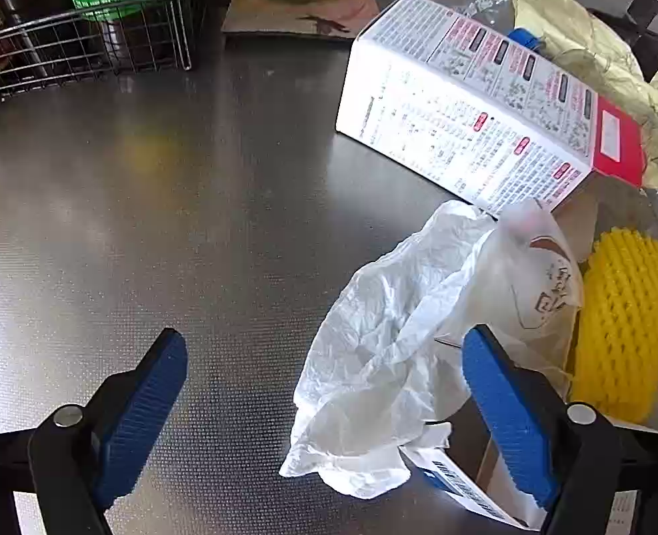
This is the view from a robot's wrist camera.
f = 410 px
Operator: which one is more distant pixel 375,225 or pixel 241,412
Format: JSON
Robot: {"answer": "pixel 375,225"}
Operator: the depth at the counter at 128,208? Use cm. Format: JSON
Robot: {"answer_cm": 16.9}
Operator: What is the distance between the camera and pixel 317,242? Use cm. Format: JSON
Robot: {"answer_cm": 17.4}
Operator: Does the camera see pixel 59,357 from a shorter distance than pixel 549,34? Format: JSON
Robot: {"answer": true}
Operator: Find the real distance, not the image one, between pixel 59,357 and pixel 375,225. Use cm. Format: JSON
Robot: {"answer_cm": 14.9}
